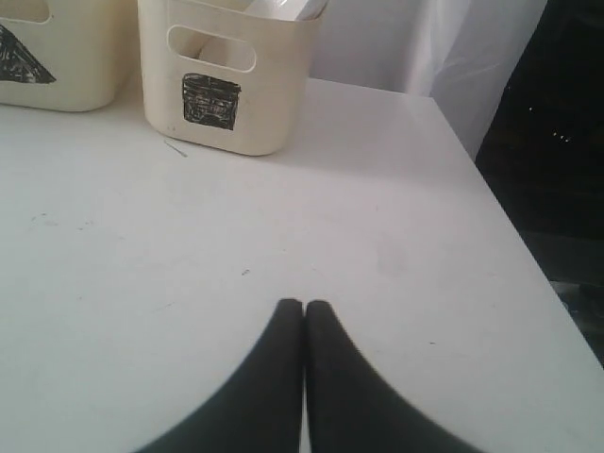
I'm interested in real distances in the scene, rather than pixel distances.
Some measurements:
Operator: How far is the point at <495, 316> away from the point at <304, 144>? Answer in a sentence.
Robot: That's roughly 280 mm.
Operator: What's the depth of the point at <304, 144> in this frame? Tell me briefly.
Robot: Depth: 547 mm.
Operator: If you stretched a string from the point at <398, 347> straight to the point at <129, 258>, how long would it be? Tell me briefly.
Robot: Around 208 mm.
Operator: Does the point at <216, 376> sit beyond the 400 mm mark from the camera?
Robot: no
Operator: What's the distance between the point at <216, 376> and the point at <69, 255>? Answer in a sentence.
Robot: That's roughly 148 mm.
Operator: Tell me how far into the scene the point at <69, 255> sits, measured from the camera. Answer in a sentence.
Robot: The point at <69, 255> sits about 344 mm away.
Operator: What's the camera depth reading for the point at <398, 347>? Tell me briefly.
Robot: Somewhere near 330 mm.
